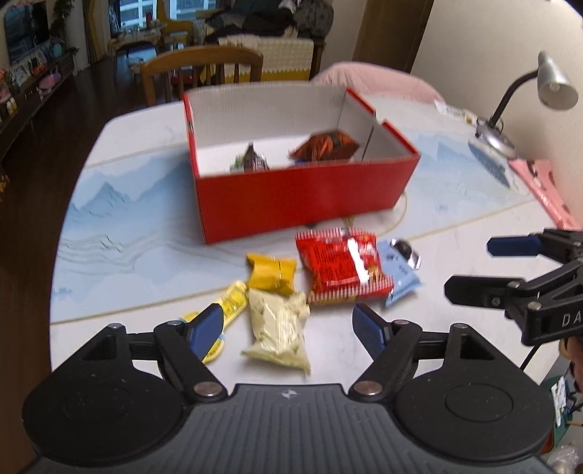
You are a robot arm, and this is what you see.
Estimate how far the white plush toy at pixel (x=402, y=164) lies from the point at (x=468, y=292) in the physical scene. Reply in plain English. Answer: This photo doesn't show any white plush toy.
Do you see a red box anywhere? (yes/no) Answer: Yes
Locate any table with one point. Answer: (x=145, y=204)
